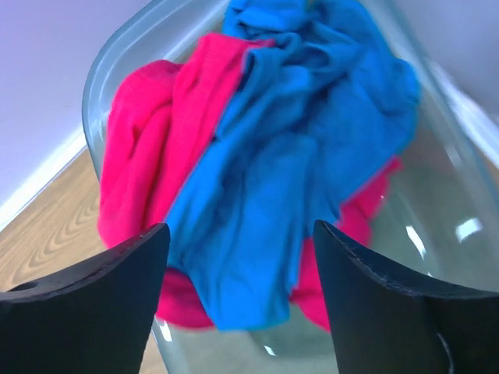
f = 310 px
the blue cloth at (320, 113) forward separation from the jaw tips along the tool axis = 11.5cm
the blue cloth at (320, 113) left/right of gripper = Right
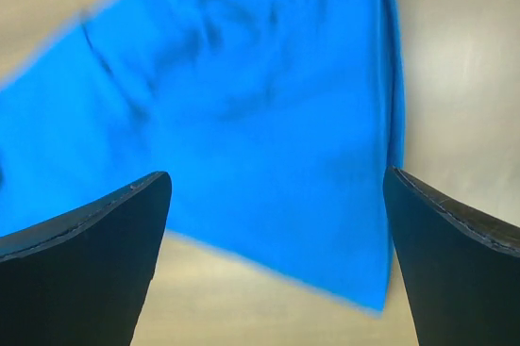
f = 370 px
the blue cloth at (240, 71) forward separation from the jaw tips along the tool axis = 14.0cm
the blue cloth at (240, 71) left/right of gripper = Left
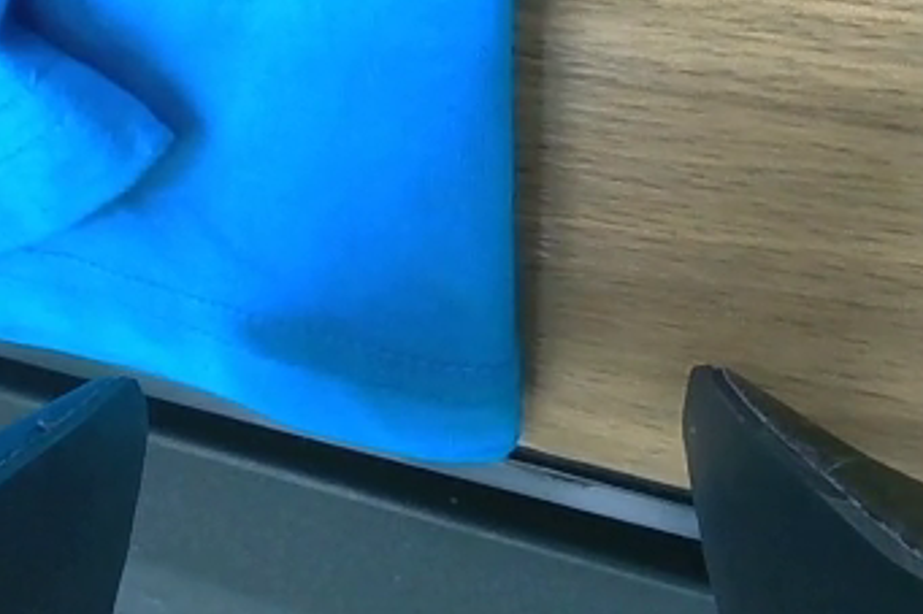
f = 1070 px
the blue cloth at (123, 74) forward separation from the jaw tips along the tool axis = 4.0cm
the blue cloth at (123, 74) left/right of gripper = Left
